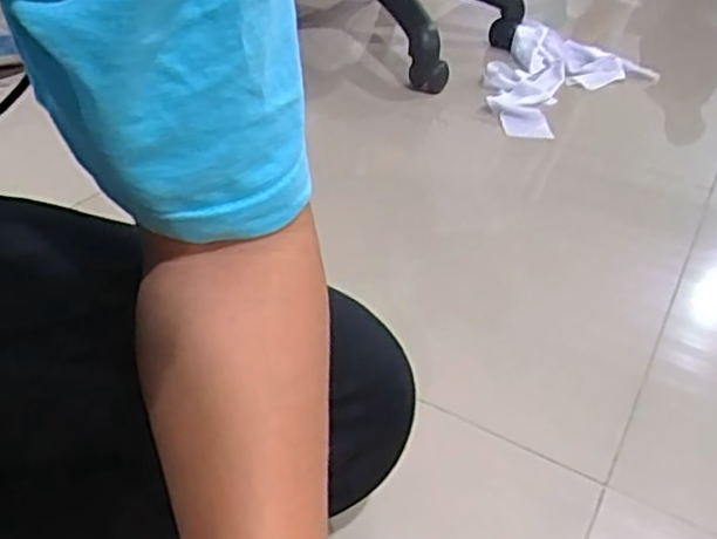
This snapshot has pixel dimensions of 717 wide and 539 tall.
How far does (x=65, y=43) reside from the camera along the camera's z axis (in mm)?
270

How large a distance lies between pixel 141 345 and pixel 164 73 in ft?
0.440

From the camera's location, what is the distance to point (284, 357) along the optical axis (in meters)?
0.339

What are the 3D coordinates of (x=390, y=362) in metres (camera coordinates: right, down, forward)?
(0.020, 0.057, 0.462)

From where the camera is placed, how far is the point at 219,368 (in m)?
0.332

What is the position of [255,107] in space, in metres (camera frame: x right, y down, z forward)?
(-0.043, -0.067, 0.312)

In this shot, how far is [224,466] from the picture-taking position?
328 millimetres

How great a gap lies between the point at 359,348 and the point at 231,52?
0.233 m

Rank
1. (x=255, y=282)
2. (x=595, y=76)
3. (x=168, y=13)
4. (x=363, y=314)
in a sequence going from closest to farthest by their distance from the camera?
(x=168, y=13) → (x=255, y=282) → (x=363, y=314) → (x=595, y=76)

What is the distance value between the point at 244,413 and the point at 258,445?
0.051 feet

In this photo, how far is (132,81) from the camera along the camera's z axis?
27.8 centimetres

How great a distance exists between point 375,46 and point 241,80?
117.1 cm

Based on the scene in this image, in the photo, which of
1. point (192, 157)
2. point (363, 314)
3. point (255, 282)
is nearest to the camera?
point (192, 157)

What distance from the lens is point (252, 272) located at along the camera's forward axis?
341 millimetres

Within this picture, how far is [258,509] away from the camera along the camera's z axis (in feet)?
1.058

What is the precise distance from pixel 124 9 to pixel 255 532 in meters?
0.214

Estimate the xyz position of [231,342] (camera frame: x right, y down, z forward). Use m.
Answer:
(-0.056, 0.033, 0.333)

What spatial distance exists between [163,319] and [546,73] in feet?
3.129

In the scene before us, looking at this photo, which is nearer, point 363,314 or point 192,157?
point 192,157

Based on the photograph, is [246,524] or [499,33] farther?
[499,33]

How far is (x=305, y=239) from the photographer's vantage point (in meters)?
0.361

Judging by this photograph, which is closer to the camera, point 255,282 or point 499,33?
point 255,282

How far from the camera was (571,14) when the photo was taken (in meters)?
2.238
